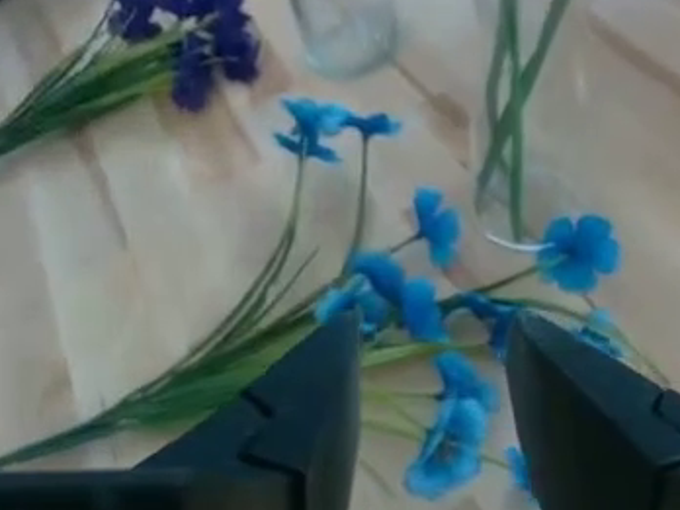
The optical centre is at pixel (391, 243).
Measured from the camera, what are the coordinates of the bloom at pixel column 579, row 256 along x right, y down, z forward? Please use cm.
(8.5, 0.9, 28.2)
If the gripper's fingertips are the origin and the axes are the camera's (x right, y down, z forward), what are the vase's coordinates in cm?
(5.0, -7.1, 14.6)
